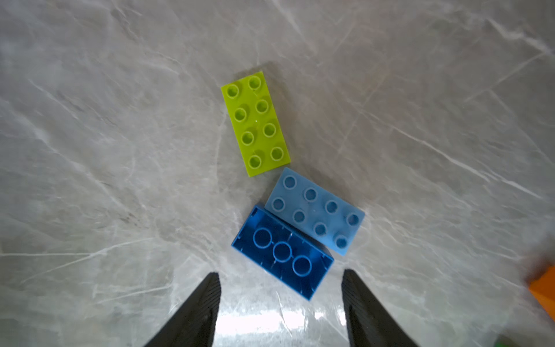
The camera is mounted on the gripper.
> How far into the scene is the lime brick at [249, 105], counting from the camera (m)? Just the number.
0.137
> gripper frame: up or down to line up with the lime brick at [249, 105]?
up
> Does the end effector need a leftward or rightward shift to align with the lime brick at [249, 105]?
left
